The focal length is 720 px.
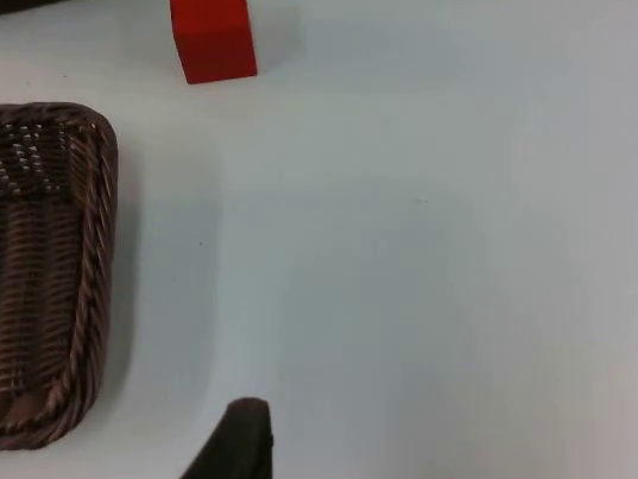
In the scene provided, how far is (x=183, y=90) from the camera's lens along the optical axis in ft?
1.642

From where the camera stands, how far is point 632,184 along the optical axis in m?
0.454

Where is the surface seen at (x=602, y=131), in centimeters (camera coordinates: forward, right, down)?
(47.3, 18.2, -6.9)

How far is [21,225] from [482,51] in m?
0.325

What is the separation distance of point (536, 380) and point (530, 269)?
6.8 cm

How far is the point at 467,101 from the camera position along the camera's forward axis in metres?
0.488

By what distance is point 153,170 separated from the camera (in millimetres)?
471

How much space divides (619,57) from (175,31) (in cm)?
29.7

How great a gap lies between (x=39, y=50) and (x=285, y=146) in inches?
7.81

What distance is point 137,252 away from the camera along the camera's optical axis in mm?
443

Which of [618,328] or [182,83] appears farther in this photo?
[182,83]

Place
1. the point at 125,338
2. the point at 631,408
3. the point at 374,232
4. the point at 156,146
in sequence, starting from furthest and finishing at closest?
1. the point at 156,146
2. the point at 374,232
3. the point at 125,338
4. the point at 631,408

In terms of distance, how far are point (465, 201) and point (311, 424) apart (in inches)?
6.60

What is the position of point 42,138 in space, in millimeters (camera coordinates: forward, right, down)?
(423, -162, -59)

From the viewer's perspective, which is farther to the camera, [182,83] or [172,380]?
[182,83]

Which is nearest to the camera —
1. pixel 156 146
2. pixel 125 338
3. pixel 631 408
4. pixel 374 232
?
pixel 631 408

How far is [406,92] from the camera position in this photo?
494 mm

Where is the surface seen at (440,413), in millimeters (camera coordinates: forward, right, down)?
(392, 65, 94)

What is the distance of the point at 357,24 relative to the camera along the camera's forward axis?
1.717ft

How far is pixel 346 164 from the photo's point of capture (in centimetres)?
46.8

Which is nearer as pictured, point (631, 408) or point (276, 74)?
point (631, 408)

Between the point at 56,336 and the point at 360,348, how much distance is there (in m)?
0.172

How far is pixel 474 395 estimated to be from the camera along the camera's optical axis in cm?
39.6
